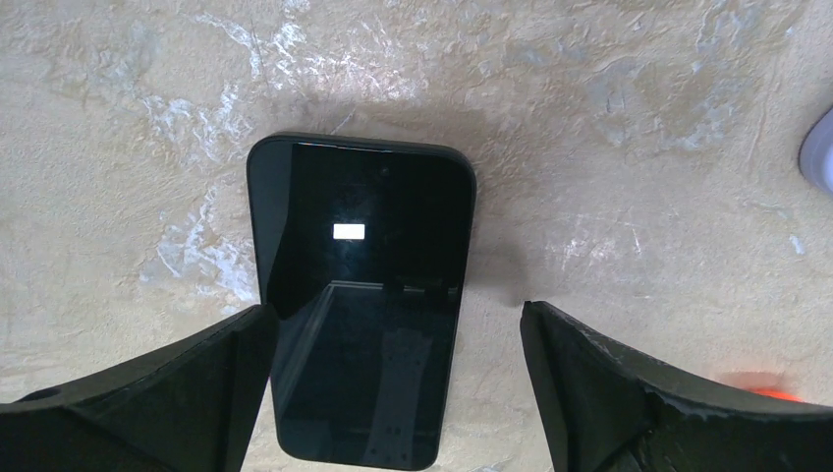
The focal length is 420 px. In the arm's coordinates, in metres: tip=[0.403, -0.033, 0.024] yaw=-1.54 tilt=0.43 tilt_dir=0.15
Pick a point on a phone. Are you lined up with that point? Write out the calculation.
Phone: at (362, 202)
Where the gripper would land: (401, 307)
Gap right in the image: about -0.012 m
Gap up in the image: about 0.039 m
Image right, in the arm's axes = (cos(yaw), sin(yaw)) = (cos(-1.54), sin(-1.54)) = (0.031, -1.000)
Image up, in the arm's axes = (-sin(yaw), cos(yaw)) = (1.000, 0.031)
Move = gap right * image right + gap up * image up = -0.012 * (0.031, -1.000) + 0.039 * (1.000, 0.031) = (0.039, 0.013) m
New position = tip + move = (0.403, -0.033) + (0.039, 0.013) = (0.442, -0.020) m
Length of the move = sqrt(0.039^2 + 0.013^2) = 0.041 m
Lined up (within 0.02 m)? 0.041 >= 0.02, so no
